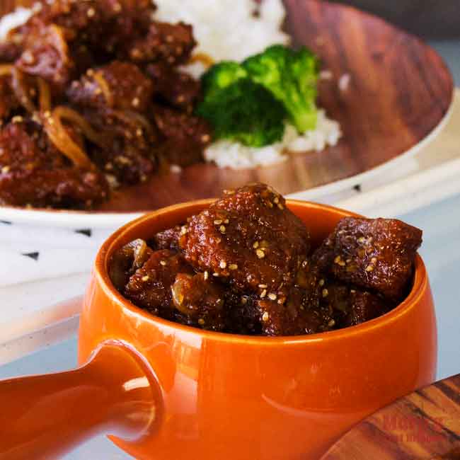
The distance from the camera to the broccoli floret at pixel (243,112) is 608 millimeters.
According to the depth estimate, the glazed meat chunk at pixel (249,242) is 385 millimeters from the camera.
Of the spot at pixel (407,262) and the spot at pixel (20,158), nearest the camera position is the spot at pixel (407,262).
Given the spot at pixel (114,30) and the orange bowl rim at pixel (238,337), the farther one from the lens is the spot at pixel (114,30).
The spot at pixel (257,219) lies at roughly 388 millimeters from the camera.
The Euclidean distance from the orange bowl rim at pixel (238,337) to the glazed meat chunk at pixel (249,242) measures 37 millimeters.
